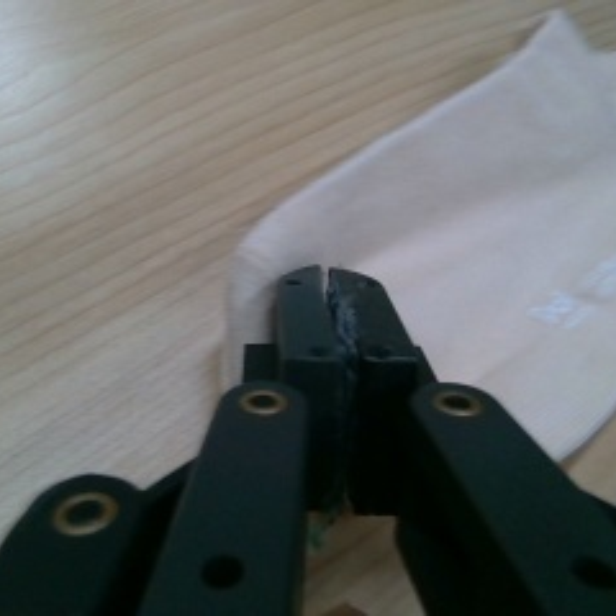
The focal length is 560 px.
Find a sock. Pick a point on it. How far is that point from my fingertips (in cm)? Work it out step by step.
Where the fingertips would meet: pixel (317, 345), depth ≈ 11.4 cm
Sock: pixel (519, 232), depth ≈ 13.7 cm
Ahead = object depth - fingertip depth = 13.7 - 11.4 = 2.3 cm
Right of the fingertips ≈ 5.2 cm
Down from the fingertips ≈ -2.6 cm
Total distance = √(ahead² + right² + down²) = √(2.3² + 5.2² + (-2.6)²) = 6.3 cm
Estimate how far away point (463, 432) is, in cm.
6.7
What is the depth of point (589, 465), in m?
0.10
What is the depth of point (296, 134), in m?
0.15
